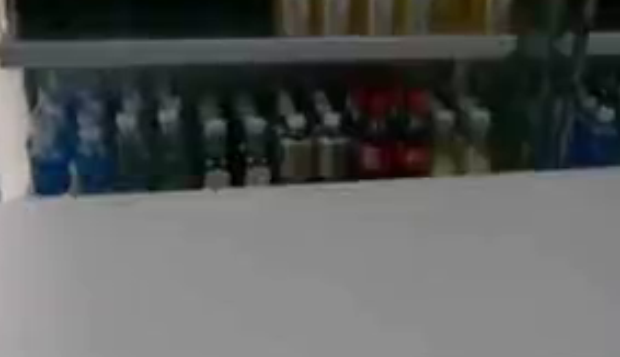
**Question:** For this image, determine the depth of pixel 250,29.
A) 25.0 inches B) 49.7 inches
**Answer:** B

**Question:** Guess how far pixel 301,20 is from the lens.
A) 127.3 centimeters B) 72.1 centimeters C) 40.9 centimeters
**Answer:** A

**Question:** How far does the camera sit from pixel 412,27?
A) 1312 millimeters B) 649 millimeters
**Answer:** A

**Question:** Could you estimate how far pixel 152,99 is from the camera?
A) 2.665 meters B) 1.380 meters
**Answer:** B

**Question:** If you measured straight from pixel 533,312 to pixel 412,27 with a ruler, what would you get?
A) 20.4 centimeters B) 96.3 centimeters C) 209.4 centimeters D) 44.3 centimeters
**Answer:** B

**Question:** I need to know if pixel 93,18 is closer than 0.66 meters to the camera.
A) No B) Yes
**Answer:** A

